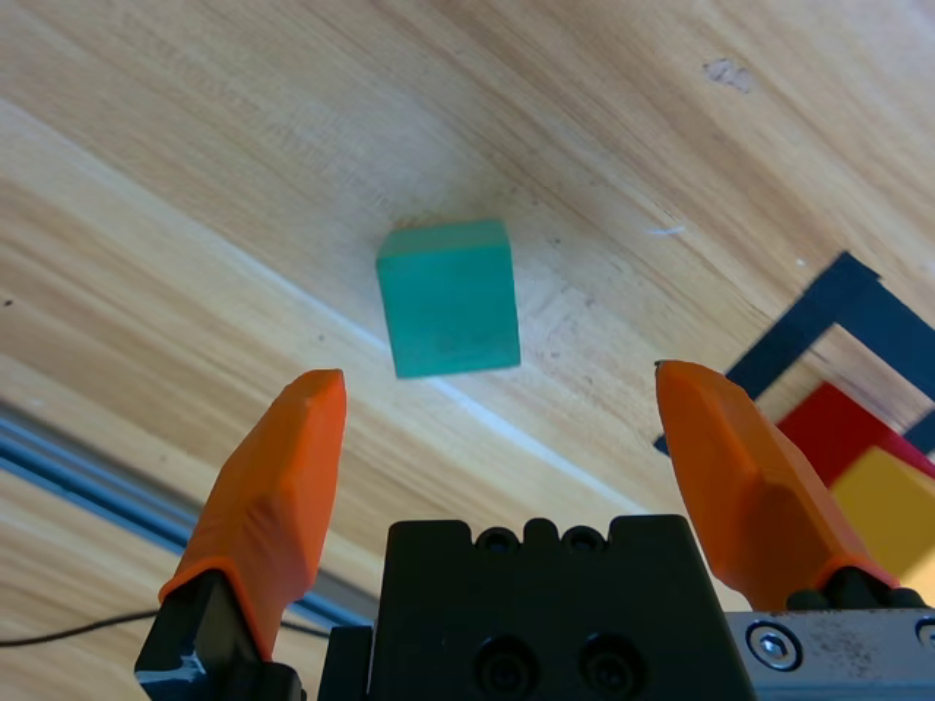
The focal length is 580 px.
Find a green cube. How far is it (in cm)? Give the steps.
Pixel: (446, 276)
Endpoints: (384, 306), (513, 292)
Apparent span = √((513 − 384)² + (306 − 292)²) = 130 px
Physical span ≈ 3.9 cm
Depth = focal length × physical span / apparent span = 580 × 3.9 / 130 = 17.4 cm
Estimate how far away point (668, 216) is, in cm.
20.4
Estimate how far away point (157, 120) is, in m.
0.190
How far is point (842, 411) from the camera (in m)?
0.217
